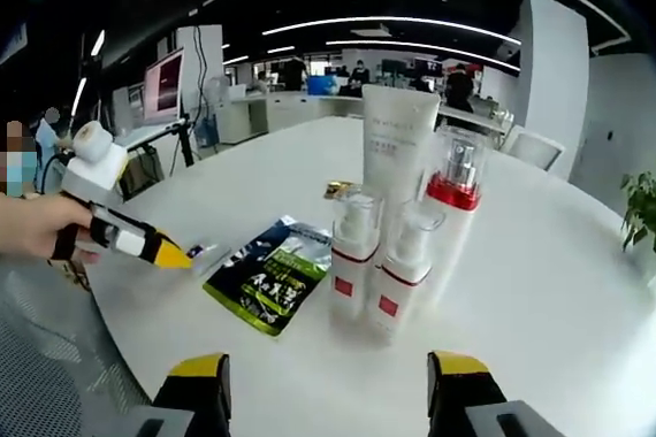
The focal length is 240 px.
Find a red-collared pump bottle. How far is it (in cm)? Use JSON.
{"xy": [358, 205], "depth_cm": 14.5}
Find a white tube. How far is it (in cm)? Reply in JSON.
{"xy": [398, 115], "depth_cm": 14.7}
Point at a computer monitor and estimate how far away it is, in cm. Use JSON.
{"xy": [161, 99], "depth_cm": 54.7}
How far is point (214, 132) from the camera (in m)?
3.333
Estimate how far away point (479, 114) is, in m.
2.555
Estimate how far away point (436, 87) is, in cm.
351.7
